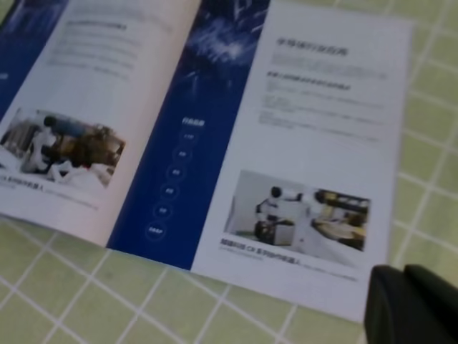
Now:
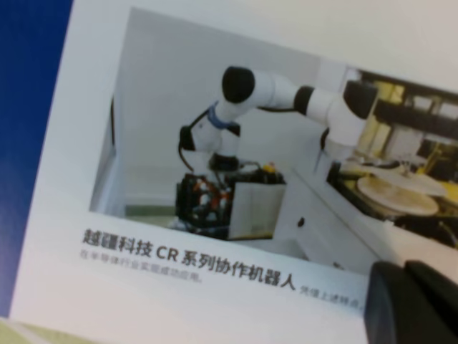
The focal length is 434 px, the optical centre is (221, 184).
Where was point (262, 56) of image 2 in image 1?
[282, 187]
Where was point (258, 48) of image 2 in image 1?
[281, 184]
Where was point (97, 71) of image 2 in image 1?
[221, 191]
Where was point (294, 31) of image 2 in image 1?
[294, 178]
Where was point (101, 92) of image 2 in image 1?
[222, 199]
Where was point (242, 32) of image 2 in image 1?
[275, 178]
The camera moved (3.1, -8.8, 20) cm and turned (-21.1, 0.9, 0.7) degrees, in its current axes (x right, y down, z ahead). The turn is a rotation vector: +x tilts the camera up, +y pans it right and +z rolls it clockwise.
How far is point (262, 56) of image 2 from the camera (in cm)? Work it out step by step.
Same point in image 1: (282, 187)
Lens distortion: small
Without the rotation = (282, 187) rotated by (21.1, -0.9, -0.7) degrees = (278, 19)
Parallax in y = 19 - 56 = -37 px
Pixels from centre = 19 - 184 = -165 px
Depth = (focal length · move down - pixels from centre · move ahead) / parallax = (434 · (-8.8) - (-165) · 20) / (-37) = (-3819.2 - (-3300)) / (-37) = -519.2 / (-37) = 14.0 cm
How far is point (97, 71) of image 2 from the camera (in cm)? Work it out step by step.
Same point in image 1: (221, 191)
Lens distortion: small
Without the rotation = (221, 191) rotated by (21.1, -0.9, -0.7) degrees = (213, 25)
Parallax in x = 213 - 97 = 116 px
Pixels from centre = 213 - 221 = -8 px
Depth = (focal length · move right - pixels from centre · move ahead) / parallax = (434 · 3.1 - (-8) · 20) / 116 = (1345.4 - (-160)) / 116 = 1505.4 / 116 = 13.0 cm
